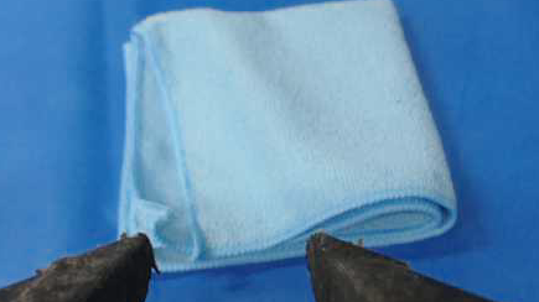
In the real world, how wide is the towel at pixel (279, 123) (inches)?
Something like 5.8 inches.
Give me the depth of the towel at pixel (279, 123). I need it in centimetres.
Maybe 38.3 centimetres.
